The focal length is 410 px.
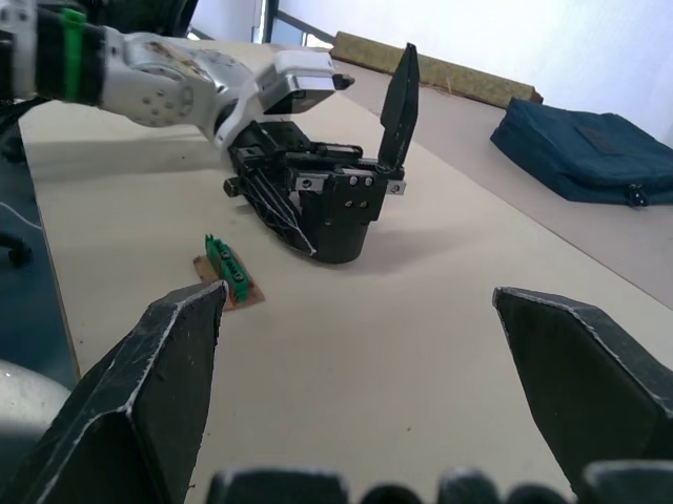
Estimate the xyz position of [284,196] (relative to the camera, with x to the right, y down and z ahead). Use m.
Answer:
(-0.039, -0.037, 0.277)

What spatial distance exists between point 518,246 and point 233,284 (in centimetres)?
24.9

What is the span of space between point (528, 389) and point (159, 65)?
31.0 cm

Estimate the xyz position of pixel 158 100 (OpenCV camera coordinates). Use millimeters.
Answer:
(-135, -112, 299)

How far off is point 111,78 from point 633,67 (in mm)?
878

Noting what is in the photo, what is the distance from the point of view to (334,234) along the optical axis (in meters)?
0.27

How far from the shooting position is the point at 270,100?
0.28m

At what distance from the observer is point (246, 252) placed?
26.9 centimetres

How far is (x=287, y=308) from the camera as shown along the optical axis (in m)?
0.24

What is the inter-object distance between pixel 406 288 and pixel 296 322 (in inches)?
3.29

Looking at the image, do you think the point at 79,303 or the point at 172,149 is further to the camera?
the point at 172,149

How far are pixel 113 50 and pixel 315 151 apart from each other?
161 mm

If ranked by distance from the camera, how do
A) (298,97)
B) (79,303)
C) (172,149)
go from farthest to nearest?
(172,149) > (298,97) > (79,303)

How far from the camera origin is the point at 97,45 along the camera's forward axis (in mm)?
274

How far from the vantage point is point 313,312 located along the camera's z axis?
9.46 inches

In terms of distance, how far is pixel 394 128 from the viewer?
9.88 inches

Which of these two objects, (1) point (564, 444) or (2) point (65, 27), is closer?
(1) point (564, 444)

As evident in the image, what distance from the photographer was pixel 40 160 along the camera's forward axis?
307mm

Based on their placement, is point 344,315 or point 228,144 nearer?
point 344,315

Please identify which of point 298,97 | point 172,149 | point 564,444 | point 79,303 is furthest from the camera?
point 172,149

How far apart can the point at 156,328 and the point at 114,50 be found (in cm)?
29.0

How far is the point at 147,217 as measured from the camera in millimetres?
278

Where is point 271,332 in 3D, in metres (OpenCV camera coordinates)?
(-0.038, 0.043, 0.221)
